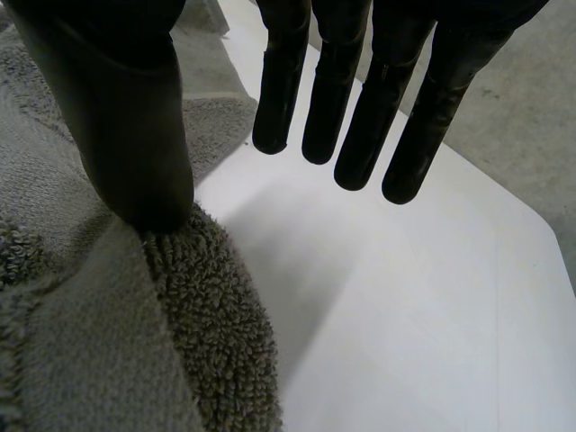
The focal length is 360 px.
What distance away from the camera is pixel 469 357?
0.876 ft

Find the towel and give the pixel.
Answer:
(91, 342)

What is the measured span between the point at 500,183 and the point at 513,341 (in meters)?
0.41

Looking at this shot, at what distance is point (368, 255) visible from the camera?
0.29 m

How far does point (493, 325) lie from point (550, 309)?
0.455 feet

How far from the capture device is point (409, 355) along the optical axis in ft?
0.78

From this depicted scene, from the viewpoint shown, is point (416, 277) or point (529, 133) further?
point (529, 133)

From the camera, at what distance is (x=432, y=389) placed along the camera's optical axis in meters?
0.23

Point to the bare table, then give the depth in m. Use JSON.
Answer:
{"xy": [405, 315], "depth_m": 0.266}

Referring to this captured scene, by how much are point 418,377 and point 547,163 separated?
544mm

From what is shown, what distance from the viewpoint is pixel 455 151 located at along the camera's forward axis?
2.111 feet

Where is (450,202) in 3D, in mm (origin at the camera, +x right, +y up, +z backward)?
(214, 13, -457)

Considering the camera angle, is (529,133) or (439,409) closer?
(439,409)

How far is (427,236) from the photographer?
36.2 centimetres

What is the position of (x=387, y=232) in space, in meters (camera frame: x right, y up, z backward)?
(0.096, -0.018, -0.331)

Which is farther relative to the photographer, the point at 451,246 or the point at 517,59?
the point at 517,59

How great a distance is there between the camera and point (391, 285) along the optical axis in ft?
0.93

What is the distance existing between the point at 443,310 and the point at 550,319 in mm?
175

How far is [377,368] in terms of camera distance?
0.22m
